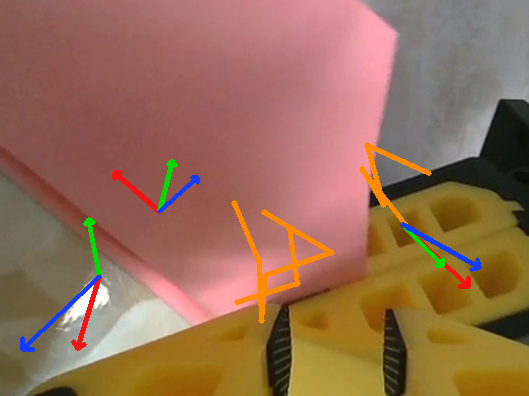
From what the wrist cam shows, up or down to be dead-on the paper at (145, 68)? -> Up.
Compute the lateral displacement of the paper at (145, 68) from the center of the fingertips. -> Left: 3.3 cm.
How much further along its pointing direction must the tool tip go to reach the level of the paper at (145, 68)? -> 2.0 cm.
